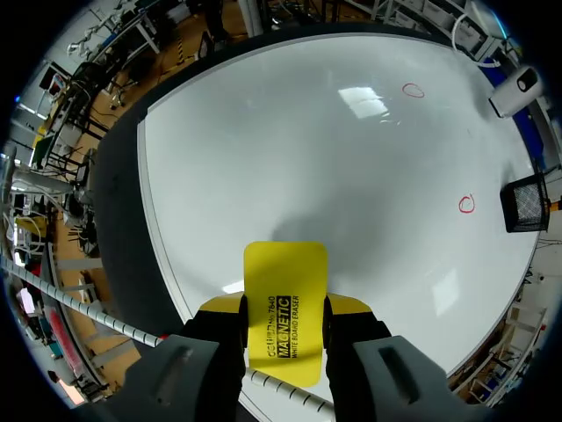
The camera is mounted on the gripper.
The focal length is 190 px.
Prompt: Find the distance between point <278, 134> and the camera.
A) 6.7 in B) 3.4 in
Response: A)

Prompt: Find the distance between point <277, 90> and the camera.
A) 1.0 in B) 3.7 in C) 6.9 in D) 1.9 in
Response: C)

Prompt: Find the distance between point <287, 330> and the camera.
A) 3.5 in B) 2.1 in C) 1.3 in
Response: A)

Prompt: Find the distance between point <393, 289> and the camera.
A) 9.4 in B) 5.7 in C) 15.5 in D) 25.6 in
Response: B)

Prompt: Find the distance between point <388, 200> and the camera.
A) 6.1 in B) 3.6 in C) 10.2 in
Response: A)

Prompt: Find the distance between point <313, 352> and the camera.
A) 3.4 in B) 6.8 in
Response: A)

